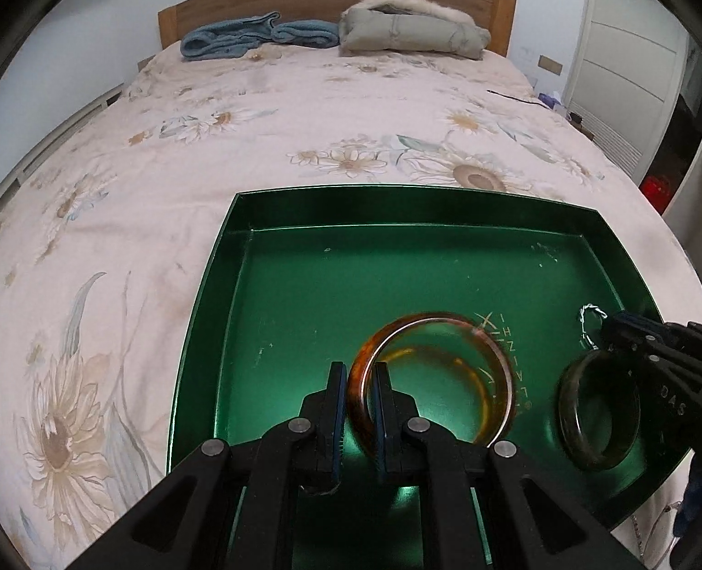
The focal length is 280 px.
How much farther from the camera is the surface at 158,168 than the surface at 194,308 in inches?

5.6 inches

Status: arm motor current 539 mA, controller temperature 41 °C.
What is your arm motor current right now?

My arm motor current is 539 mA.

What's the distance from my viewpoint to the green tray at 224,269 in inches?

5.7 inches

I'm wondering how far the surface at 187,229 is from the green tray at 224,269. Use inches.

2.9 inches

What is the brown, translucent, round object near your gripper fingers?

It is a ring that looks like a bangle.

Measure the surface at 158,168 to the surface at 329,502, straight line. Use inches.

14.1 inches

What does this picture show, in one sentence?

It shows my black gripper over a green tray with ring-shaped objects in it, set on a bed with a floral cover.

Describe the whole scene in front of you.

I see a shiny green tray resting on a bed with a pale floral cover, and it holds a brown translucent ring and a dark ring. My black gripper fingers reach over the tray from the bottom, with another black gripper at the right edge. Folded blue and greyish fabric items lie by the wooden headboard at the far end.

